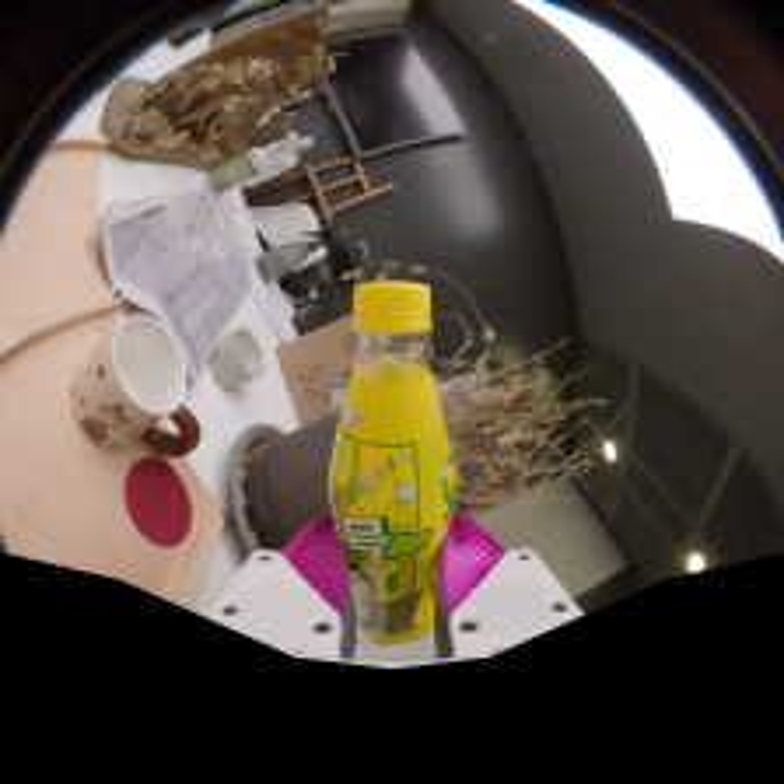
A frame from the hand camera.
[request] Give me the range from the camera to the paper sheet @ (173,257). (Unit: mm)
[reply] 332
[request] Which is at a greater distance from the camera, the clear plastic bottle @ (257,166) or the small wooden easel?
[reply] small wooden easel
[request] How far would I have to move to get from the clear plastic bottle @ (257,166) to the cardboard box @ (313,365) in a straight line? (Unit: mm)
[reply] 484
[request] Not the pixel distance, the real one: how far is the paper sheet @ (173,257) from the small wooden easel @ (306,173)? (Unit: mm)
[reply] 2082
